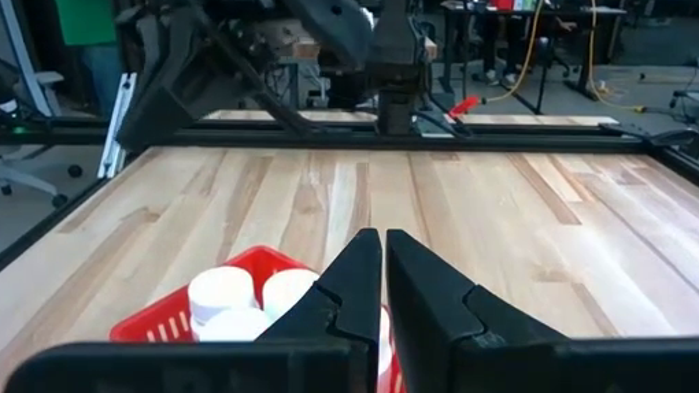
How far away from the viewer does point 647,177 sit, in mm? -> The depth is 568 millimetres.
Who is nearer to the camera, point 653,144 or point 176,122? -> Should be point 176,122.
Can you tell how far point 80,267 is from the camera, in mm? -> Around 387 millimetres.
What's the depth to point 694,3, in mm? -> About 3886 millimetres.
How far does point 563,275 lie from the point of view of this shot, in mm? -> I'd estimate 385 millimetres.
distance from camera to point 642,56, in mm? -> Point 642,56 sits about 4145 millimetres away.
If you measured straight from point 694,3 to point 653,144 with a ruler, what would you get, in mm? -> About 4515 millimetres.
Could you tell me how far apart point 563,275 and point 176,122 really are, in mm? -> My estimate is 332 millimetres.
